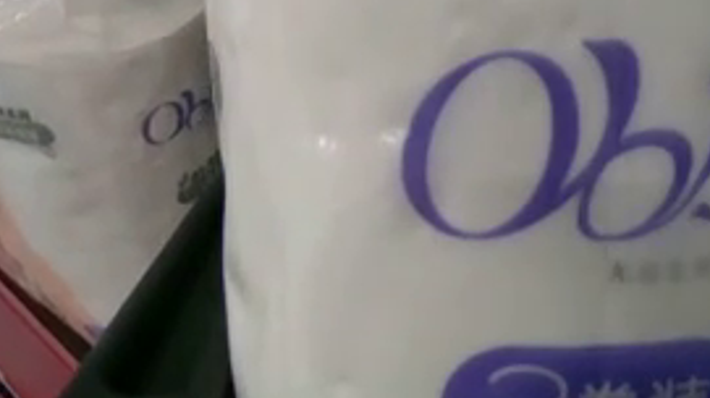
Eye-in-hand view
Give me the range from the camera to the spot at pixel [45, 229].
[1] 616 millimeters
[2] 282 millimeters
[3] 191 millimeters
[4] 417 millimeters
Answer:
[2]
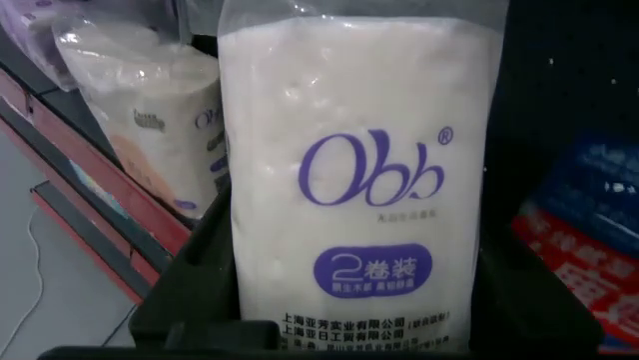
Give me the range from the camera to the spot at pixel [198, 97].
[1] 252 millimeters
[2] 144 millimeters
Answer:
[1]
